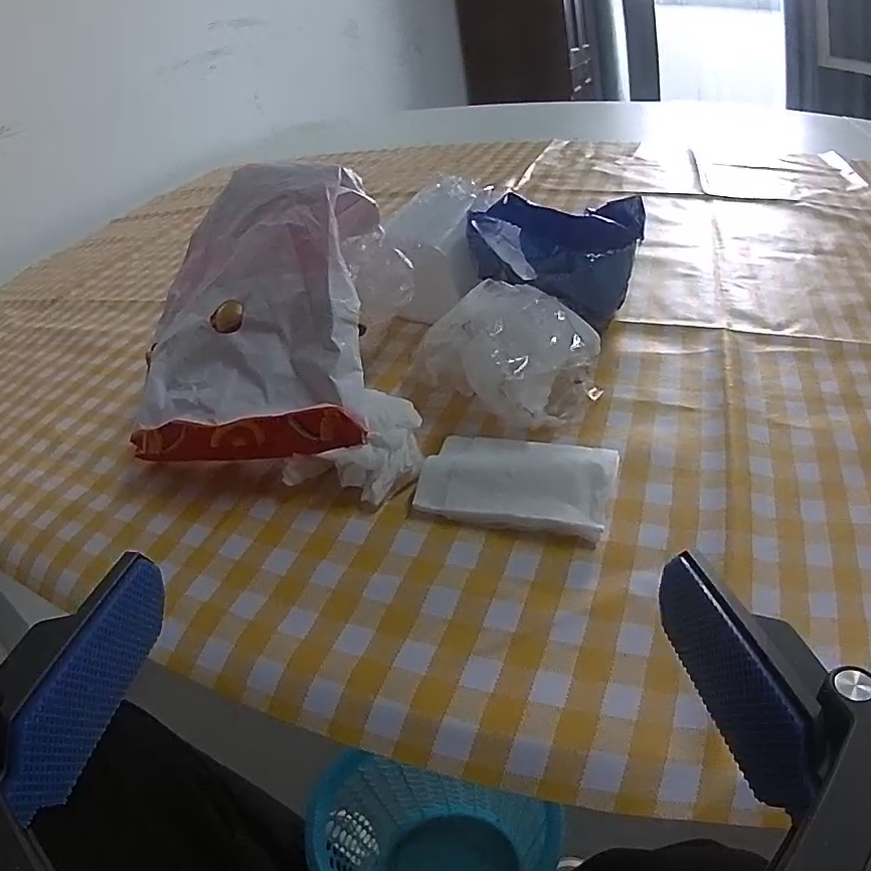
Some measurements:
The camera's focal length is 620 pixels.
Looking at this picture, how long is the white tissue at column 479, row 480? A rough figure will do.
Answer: 7 centimetres
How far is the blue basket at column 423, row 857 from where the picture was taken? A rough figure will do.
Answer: 68 centimetres
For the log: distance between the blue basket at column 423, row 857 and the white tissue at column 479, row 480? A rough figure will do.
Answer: 77 centimetres
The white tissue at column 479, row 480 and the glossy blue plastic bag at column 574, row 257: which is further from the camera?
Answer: the glossy blue plastic bag
